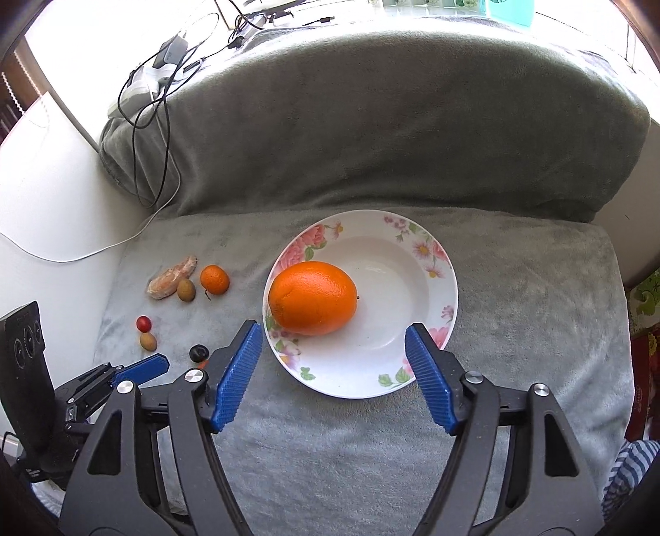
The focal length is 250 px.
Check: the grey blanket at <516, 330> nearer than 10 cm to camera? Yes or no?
No.

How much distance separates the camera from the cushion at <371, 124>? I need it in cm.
I'd say 22.1 cm.

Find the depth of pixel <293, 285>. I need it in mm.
Maybe 196 mm.

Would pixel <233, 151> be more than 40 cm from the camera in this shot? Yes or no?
No.

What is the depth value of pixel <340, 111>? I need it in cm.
The depth is 21.4 cm.

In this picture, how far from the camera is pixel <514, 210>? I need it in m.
Close to 0.249 m.

